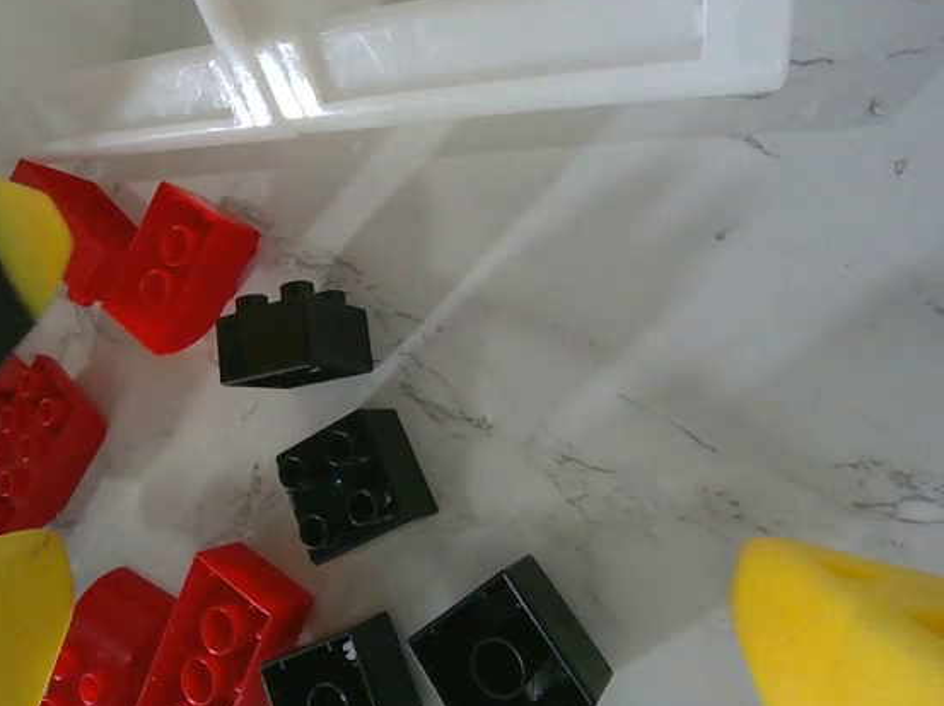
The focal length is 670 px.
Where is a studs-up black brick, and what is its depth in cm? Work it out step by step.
Position in the image: (354, 483)
Edges: (294, 507), (414, 454)
Apparent span = √((414 - 294)² + (507 - 454)²) = 131 px
Real span ≈ 3.5 cm
Depth = focal length × real span / apparent span = 670 × 3.5 / 131 = 17.9 cm
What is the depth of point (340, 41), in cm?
16.8
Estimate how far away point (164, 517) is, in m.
0.229
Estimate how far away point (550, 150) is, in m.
0.180
